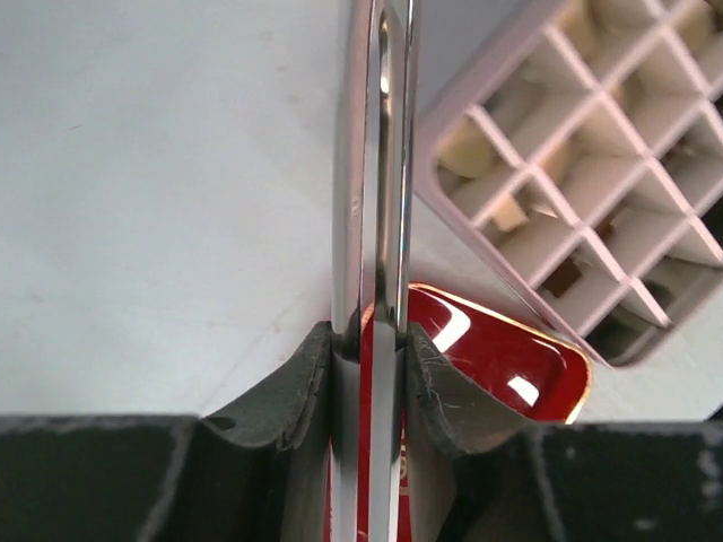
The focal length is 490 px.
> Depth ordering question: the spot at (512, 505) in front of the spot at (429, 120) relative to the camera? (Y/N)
Y
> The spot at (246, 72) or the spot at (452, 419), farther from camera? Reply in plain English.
The spot at (246, 72) is the farther one.
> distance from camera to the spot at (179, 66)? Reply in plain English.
Looks like 24.0 cm.
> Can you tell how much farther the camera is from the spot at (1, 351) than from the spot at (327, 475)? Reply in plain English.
Estimated 15.0 cm.
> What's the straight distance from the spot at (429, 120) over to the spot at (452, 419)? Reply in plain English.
approx 20.3 cm
